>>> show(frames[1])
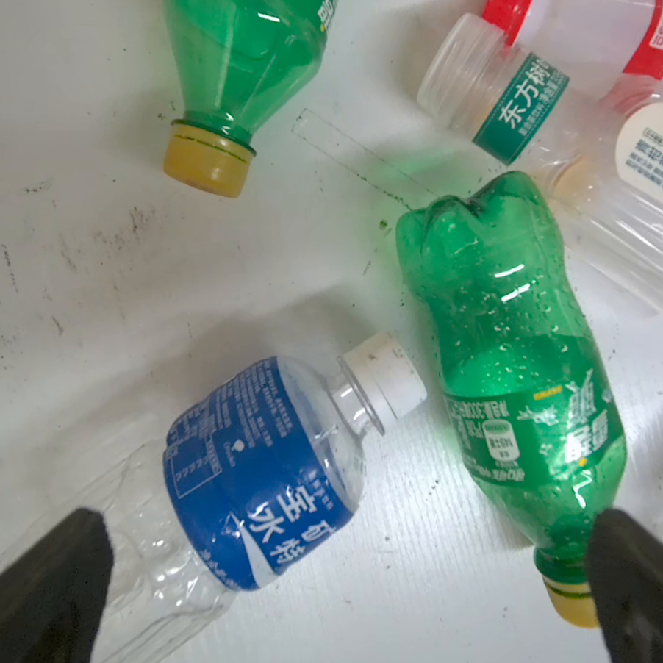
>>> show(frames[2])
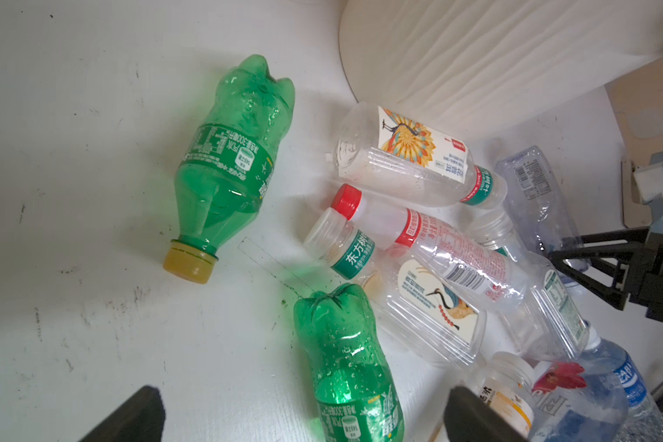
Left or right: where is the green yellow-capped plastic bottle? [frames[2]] left
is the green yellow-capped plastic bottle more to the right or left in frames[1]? right
